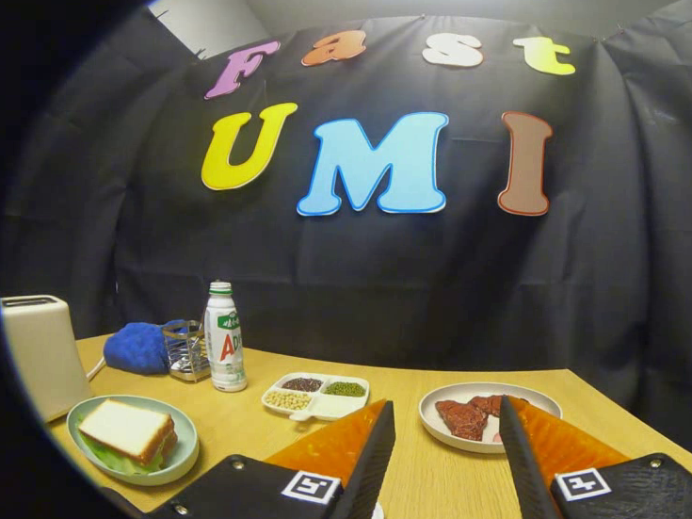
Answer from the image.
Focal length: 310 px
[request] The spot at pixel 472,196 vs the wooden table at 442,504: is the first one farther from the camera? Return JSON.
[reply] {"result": true}
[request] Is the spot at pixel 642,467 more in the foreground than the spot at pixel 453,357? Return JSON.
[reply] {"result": true}
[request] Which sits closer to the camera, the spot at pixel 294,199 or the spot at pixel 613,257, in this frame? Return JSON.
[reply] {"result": "spot at pixel 613,257"}
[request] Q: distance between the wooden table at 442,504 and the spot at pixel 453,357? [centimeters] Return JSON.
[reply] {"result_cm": 48.1}
